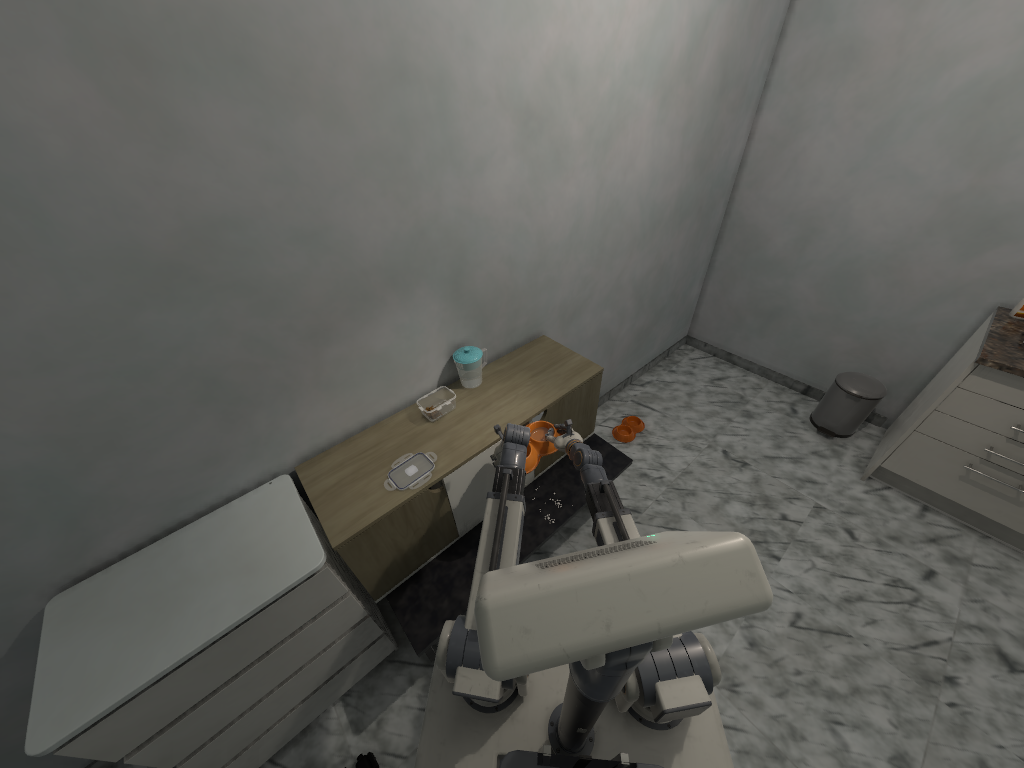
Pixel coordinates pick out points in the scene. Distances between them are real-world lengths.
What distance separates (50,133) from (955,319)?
11.398 ft

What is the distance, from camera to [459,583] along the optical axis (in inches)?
53.65

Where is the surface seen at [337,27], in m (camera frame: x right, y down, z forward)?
(-0.398, -0.813, 0.831)

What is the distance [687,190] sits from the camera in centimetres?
211.8

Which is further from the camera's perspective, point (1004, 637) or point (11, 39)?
point (1004, 637)

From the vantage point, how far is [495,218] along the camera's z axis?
1.35 metres

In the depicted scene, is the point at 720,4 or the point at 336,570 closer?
the point at 336,570

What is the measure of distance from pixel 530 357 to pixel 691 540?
4.711 feet

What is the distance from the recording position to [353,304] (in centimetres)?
115.5

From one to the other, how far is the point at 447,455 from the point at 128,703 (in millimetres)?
923

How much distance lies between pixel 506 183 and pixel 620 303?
116.5cm

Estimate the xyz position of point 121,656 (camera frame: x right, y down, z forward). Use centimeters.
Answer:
(-92.3, 64.4, 86.1)

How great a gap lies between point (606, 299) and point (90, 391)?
203.9 centimetres

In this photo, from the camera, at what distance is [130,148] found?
719 mm

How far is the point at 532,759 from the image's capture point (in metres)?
0.47

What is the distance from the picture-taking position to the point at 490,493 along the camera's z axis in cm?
85.4

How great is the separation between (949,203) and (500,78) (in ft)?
7.57

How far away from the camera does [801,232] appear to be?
2296 mm

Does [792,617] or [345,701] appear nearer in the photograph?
[345,701]

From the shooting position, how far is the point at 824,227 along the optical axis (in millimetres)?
2202

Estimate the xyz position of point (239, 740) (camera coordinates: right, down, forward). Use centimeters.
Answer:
(-86.6, 113.2, 115.7)

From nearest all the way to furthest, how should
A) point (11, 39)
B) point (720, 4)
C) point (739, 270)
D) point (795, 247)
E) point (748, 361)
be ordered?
point (11, 39) → point (720, 4) → point (795, 247) → point (739, 270) → point (748, 361)

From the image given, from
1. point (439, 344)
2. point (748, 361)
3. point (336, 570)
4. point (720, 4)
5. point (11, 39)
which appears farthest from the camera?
point (748, 361)
